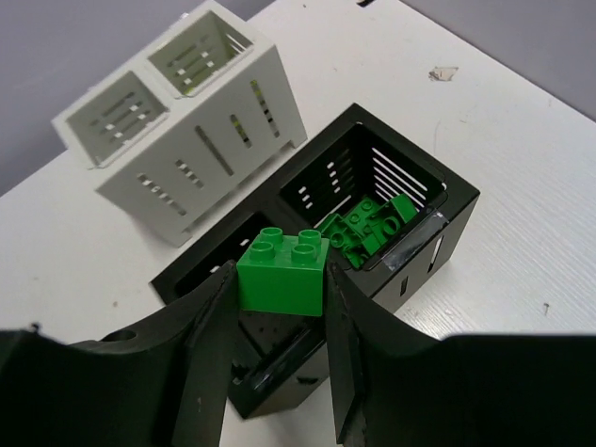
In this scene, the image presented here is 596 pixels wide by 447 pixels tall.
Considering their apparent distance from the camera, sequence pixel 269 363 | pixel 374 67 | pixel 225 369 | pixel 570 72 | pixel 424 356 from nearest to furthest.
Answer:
pixel 424 356 → pixel 225 369 → pixel 269 363 → pixel 570 72 → pixel 374 67

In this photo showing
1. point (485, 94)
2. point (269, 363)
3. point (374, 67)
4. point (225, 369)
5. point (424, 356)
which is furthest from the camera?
point (374, 67)

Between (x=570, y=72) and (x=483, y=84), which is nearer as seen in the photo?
(x=570, y=72)

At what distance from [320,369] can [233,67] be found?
24.4 centimetres

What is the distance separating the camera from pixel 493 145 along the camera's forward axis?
365 millimetres

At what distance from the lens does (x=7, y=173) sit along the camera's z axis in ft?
1.689

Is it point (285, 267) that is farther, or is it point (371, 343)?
point (285, 267)

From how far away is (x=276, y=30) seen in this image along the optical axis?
505 mm

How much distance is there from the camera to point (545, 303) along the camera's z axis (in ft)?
0.981

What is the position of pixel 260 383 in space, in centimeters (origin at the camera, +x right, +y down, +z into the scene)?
(-2.1, 8.8, 20.0)

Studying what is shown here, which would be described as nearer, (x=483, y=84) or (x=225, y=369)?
(x=225, y=369)

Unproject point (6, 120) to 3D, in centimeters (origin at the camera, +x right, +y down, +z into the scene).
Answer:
(-37.5, -13.2, 47.2)

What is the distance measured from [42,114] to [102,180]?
29.7cm

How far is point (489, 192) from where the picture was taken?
1.140ft

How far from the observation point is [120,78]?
0.334 meters

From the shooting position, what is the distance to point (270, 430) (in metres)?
0.307

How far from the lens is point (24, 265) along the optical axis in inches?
17.33

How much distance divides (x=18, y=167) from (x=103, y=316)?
0.290m

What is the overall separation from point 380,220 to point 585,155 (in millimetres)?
218

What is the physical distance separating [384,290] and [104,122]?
0.304 metres

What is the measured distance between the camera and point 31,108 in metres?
0.477

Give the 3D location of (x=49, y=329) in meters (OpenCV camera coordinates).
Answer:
(-0.271, 0.116, 0.396)

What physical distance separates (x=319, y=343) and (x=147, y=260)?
10.60 inches
